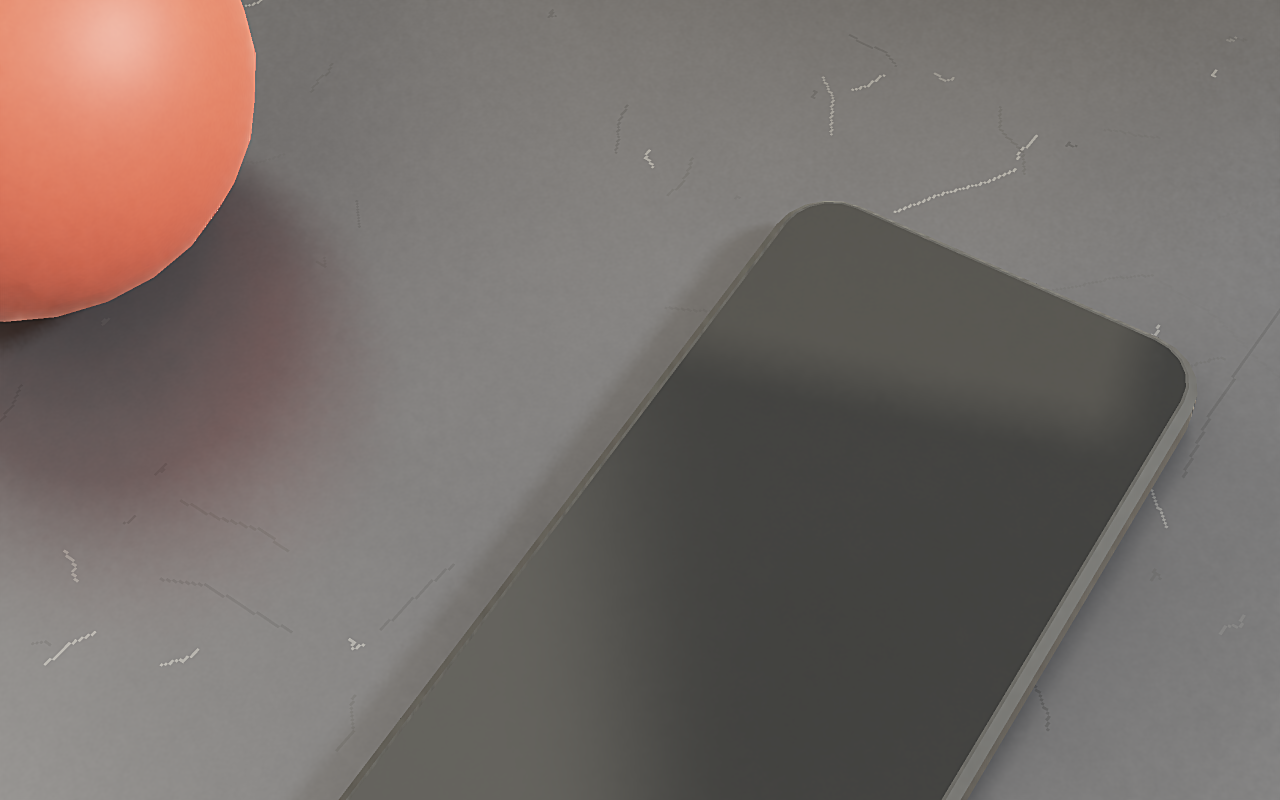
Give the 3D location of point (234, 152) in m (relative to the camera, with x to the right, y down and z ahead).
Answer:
(-0.064, -0.039, 0.351)

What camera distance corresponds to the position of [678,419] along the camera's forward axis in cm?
34.4

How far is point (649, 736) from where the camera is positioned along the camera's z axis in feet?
1.028

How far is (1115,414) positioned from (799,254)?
5.7cm

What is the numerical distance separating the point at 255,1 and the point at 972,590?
180mm

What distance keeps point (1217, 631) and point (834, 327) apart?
0.075 m

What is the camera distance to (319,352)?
1.198 feet

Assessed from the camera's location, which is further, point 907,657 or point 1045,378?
point 1045,378

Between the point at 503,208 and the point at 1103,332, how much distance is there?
103mm

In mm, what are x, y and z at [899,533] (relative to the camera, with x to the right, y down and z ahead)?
(38, 20, 331)

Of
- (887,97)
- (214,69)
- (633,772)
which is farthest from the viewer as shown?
(887,97)

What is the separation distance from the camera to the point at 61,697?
1.084ft

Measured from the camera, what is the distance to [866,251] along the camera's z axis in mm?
362

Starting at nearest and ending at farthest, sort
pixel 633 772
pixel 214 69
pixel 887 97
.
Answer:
pixel 633 772 → pixel 214 69 → pixel 887 97

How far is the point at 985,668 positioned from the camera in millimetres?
317

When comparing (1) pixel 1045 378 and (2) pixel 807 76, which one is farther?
(2) pixel 807 76

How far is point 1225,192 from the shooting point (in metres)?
0.376

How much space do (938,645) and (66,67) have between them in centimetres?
15.0

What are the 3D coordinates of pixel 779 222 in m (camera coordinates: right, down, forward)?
(0.023, -0.029, 0.368)

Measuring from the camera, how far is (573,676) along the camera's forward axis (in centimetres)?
31.9

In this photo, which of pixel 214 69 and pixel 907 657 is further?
pixel 214 69

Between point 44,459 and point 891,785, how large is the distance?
0.145m

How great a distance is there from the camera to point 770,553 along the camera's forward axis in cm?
33.0
